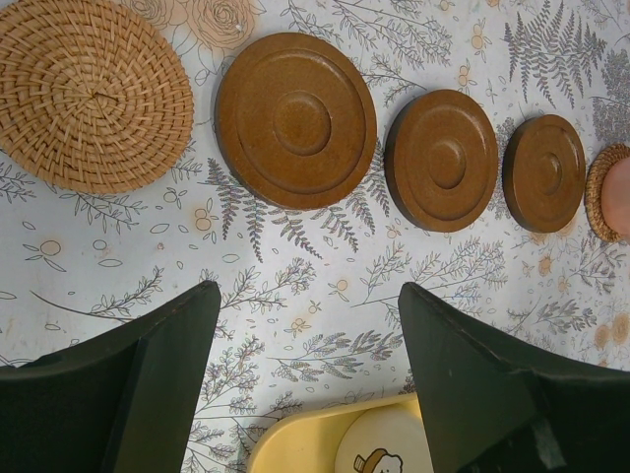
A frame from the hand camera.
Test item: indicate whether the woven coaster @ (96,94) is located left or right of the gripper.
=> Left!
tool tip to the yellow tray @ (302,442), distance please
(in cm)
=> approx 17.1 cm
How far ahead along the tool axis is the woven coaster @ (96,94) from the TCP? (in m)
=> Looks like 0.101 m.
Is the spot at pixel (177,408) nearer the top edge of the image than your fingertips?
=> No.
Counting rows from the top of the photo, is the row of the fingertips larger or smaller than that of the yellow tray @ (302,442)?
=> The row number is smaller for the fingertips.
